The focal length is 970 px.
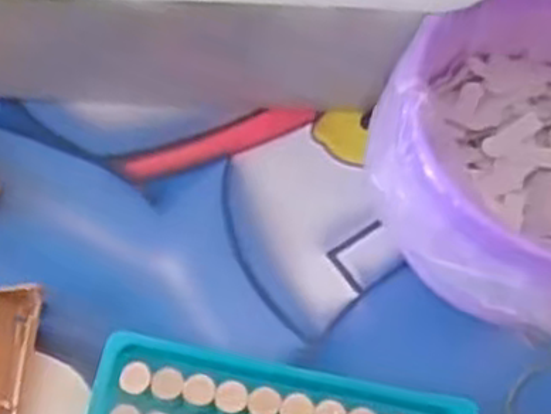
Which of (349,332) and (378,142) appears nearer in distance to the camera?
(378,142)

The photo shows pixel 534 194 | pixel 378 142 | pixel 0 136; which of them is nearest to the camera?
pixel 378 142

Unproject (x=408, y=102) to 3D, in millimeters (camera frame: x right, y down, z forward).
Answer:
(39, -31, 291)

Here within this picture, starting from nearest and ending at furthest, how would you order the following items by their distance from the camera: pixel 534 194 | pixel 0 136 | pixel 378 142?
pixel 378 142
pixel 534 194
pixel 0 136

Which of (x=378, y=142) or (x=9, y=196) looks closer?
(x=378, y=142)

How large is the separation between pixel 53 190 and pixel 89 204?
0.016 m

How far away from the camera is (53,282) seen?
1.188 ft

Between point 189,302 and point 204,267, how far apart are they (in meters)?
0.015

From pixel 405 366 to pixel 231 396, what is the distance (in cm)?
6.5

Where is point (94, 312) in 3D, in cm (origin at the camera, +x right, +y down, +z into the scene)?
(-6.7, 3.9, 35.7)

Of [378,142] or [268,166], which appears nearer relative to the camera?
[378,142]

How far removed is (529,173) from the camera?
34.3 cm

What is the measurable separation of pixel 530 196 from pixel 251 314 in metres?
0.108

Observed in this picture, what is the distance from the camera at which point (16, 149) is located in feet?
1.258

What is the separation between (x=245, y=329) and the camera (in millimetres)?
360

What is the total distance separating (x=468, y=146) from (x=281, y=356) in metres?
0.100

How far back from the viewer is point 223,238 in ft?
1.228

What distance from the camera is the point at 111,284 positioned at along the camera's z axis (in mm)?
362

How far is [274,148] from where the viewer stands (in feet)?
1.284

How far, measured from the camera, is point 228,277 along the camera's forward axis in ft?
1.208

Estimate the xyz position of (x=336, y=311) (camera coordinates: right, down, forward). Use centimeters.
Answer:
(2.3, 3.9, 36.3)

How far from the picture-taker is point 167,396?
0.339 meters

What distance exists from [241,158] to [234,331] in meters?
0.072
